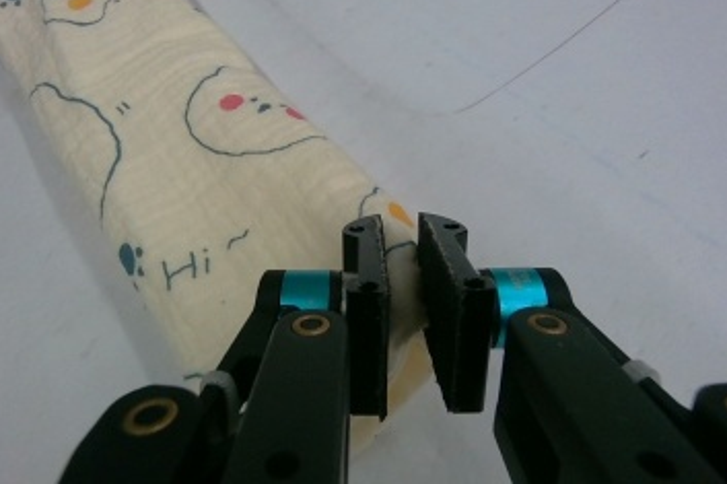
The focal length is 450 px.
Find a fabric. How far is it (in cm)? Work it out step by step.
Location: (225, 192)
Edges: (110, 235), (302, 115)
Span in pixels = sqrt((302 - 110)^2 + (235 - 115)^2) = 226 px
Physical span: about 6.7 cm
Depth = focal length * physical span / span in pixels = 450 * 6.7 / 226 = 13.3 cm
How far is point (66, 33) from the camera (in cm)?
17.8
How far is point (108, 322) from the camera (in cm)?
15.1
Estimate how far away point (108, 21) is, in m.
0.18
